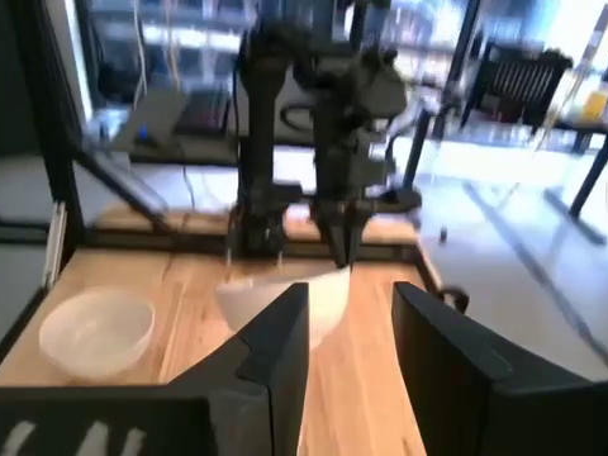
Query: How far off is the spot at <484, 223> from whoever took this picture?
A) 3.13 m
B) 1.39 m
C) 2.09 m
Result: A
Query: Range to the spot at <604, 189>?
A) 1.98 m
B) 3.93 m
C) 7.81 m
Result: B
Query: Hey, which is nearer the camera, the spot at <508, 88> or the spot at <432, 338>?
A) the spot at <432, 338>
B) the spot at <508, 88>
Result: A
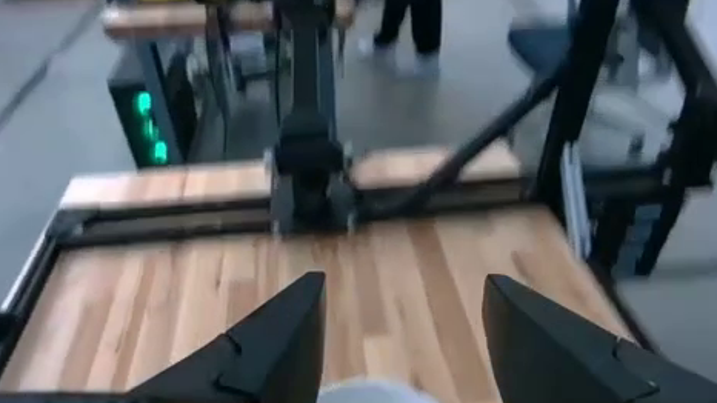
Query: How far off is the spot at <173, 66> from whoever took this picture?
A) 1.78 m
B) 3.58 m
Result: A
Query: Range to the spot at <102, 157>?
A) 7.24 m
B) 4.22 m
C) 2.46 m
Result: C
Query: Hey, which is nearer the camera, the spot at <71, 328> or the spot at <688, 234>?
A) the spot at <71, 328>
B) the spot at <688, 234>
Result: A
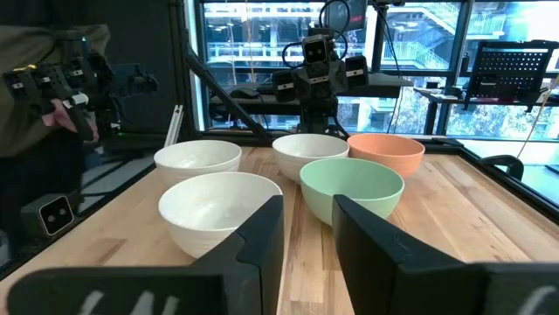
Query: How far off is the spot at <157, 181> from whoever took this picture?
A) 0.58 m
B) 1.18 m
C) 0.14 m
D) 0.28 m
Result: A
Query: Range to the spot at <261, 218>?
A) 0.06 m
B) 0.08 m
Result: B
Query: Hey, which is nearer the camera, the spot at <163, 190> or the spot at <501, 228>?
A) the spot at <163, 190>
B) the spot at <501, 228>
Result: B
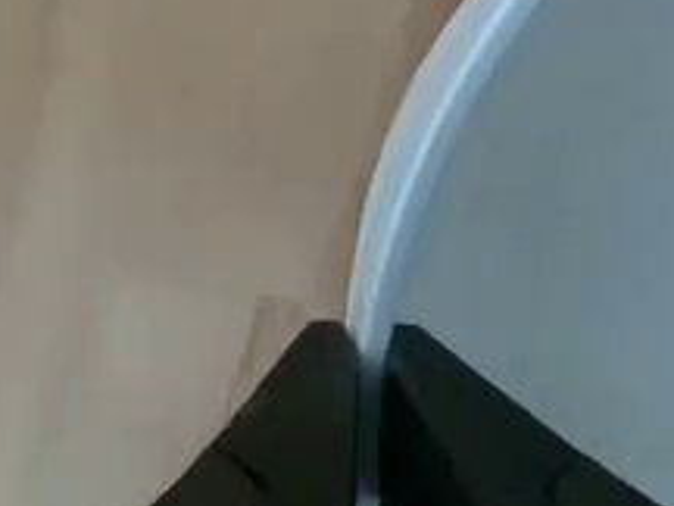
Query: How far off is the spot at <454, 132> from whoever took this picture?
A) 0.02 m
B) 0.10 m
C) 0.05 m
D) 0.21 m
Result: B
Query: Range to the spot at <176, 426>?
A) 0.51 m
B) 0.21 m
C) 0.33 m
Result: B
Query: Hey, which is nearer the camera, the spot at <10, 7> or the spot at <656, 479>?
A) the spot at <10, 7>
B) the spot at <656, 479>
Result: B
